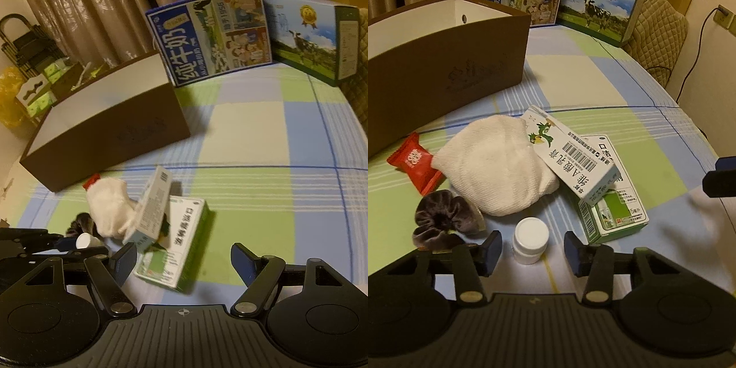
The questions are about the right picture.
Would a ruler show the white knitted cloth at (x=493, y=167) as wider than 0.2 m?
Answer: No.
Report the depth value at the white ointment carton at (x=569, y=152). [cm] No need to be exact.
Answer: 19 cm.
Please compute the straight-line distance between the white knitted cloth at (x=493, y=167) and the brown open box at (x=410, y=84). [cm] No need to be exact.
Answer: 14 cm.
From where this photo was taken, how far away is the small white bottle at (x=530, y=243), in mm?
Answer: 139 mm.
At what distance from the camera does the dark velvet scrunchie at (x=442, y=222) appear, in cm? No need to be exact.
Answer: 16 cm.
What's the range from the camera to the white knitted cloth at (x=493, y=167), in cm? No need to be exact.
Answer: 17 cm.
